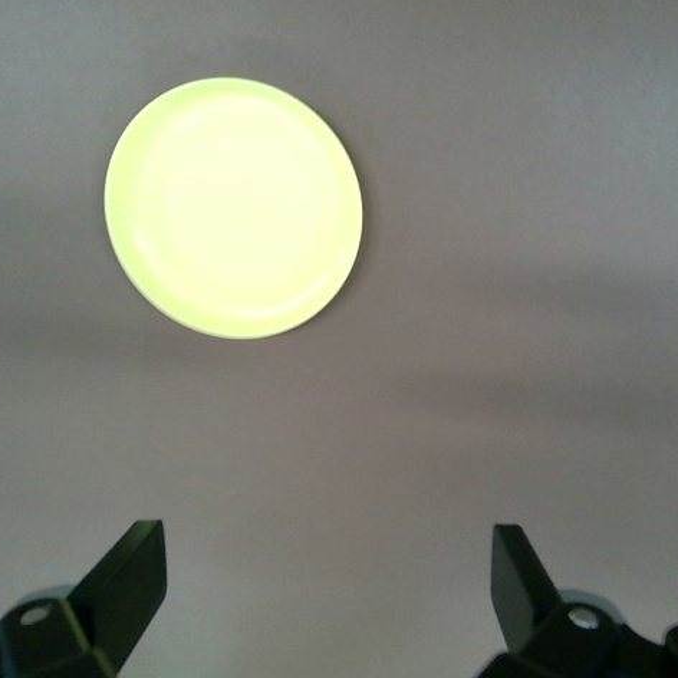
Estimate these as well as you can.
Determine if the end effector, advanced 6.6 inches along its pointing direction, would still be short of the yellow plate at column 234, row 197.
yes
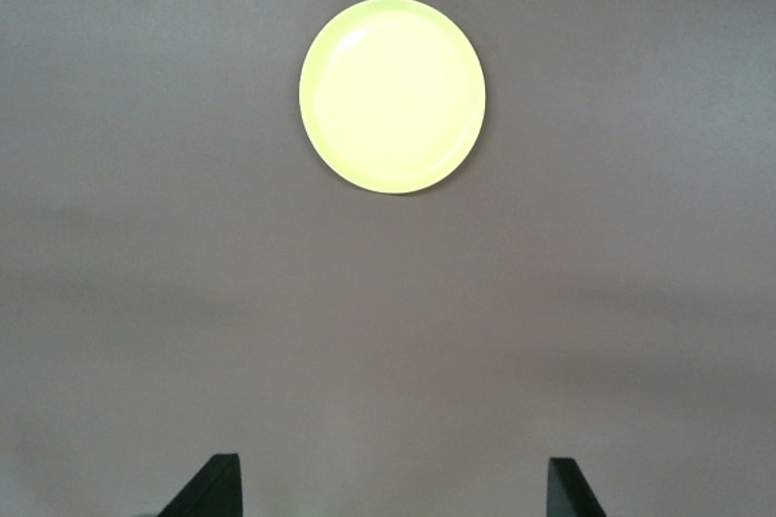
Determine if the end effector, advanced 30 inches along its pointing direction, would still be short of the yellow plate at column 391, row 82.
no
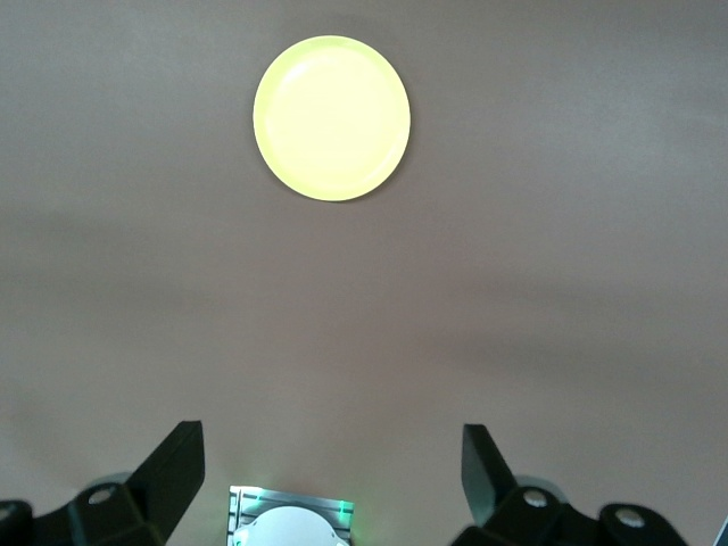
Determine if the end effector, advanced 28 inches along its pointing direction, would still be short of the yellow plate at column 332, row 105.
no
